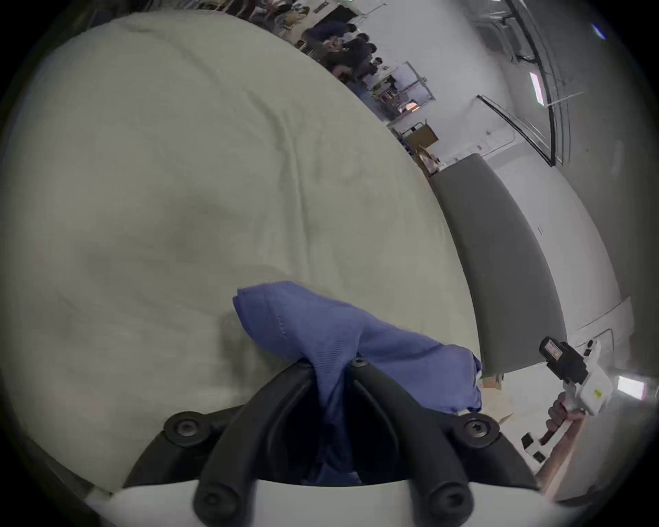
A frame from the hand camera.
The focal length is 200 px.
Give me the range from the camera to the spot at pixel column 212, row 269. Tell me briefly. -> That's 11.2 cm.
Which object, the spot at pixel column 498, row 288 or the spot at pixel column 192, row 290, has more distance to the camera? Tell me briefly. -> I'd go with the spot at pixel column 498, row 288.
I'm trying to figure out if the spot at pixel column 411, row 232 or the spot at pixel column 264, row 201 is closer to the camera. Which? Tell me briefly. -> The spot at pixel column 264, row 201 is closer.
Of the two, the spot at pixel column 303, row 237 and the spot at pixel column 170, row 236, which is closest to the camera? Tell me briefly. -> It looks like the spot at pixel column 170, row 236 is nearer.
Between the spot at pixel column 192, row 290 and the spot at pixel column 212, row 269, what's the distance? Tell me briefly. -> Estimated: 1.9 cm.
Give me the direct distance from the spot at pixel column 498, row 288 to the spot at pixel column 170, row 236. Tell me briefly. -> 122.7 cm or so.
